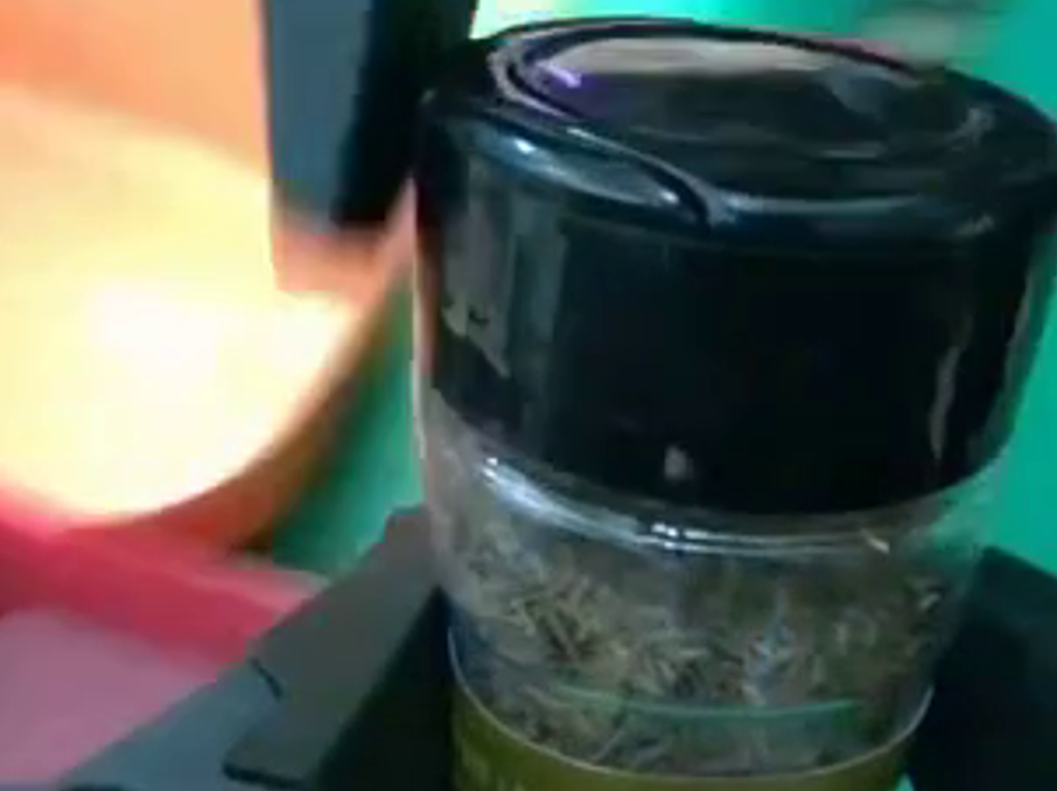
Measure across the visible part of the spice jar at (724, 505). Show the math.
True size: about 3.7 cm
Endpoints: (428, 505), (981, 505)
Size in the image = 981 - 428 = 553 px
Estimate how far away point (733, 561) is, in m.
0.070
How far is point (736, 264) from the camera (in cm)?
6.1
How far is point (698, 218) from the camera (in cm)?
6.1
